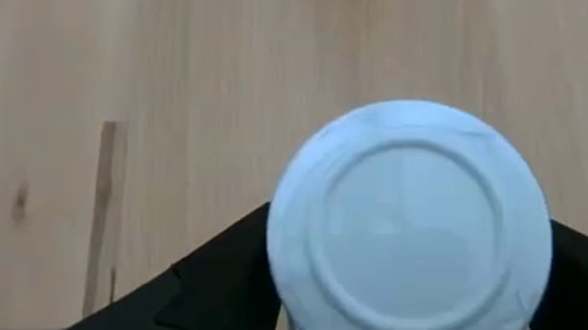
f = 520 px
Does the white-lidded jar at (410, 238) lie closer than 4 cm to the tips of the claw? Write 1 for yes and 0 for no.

1

